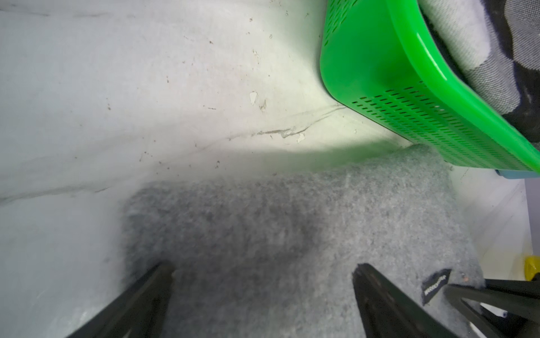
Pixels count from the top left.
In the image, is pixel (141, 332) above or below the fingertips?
Below
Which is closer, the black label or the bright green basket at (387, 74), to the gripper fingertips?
The bright green basket
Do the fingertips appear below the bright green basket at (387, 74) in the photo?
Yes
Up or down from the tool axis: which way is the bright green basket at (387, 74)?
Up
